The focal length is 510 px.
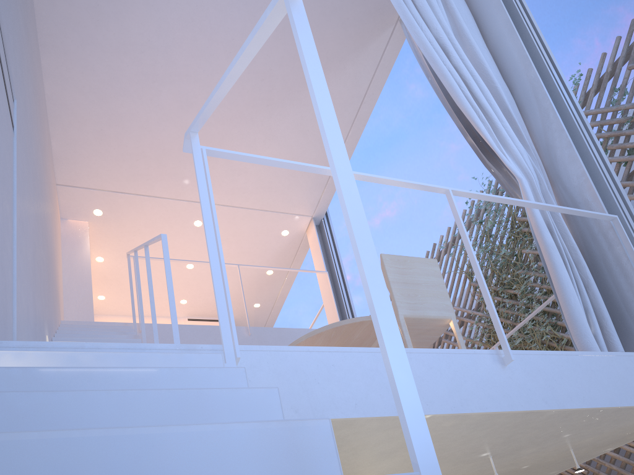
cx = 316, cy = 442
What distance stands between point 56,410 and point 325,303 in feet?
11.2

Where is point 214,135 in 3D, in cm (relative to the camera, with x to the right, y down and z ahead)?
(-62, -186, 310)

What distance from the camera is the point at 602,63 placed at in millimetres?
3569

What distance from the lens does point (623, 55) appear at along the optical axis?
3.44 m

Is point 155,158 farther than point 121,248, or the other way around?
point 121,248

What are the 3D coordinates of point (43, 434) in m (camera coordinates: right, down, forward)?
(-0.20, -0.01, 0.37)

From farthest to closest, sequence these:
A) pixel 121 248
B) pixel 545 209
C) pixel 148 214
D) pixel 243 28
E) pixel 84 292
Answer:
pixel 121 248 → pixel 148 214 → pixel 84 292 → pixel 243 28 → pixel 545 209

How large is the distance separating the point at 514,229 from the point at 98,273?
334 cm

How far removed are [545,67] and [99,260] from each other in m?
3.14

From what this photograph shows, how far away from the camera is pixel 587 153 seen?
1807mm

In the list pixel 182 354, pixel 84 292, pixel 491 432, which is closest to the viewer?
pixel 182 354

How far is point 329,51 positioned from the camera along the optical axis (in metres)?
2.77

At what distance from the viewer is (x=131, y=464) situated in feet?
1.25

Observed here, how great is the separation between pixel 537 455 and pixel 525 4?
6.28ft

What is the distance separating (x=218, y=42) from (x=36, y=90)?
3.22ft

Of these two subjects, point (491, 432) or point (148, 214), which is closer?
point (491, 432)

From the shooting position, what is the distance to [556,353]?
1304 mm

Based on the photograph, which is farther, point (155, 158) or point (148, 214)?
point (148, 214)

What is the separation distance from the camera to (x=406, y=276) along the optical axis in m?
1.44

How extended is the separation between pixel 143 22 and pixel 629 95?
10.1 ft

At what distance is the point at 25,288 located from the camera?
1436 millimetres

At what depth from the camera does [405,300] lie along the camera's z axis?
141cm

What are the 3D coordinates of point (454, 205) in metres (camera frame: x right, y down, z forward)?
(0.37, -0.63, 1.36)
